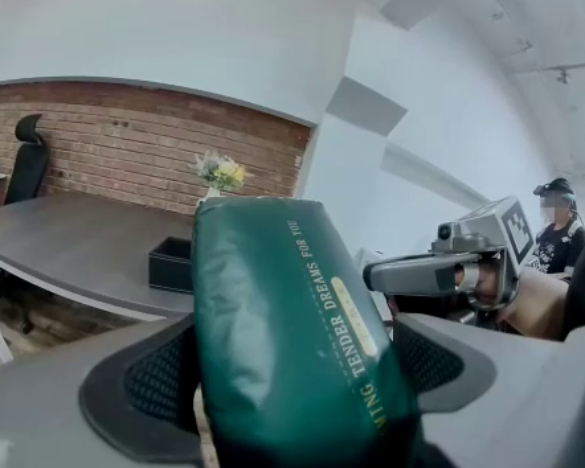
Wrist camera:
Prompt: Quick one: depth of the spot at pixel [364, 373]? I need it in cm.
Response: 6.4

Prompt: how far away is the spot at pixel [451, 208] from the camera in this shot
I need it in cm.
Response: 152.2

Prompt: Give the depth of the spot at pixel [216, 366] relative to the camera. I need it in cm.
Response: 6.3

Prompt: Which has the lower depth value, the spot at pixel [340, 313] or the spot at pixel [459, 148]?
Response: spot at pixel [340, 313]

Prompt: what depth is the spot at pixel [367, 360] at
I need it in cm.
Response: 6.7

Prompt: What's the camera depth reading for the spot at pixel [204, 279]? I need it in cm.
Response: 8.2

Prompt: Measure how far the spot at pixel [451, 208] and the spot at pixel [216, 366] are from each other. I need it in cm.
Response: 209.9

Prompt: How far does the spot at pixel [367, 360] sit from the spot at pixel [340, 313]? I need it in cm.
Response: 2.1

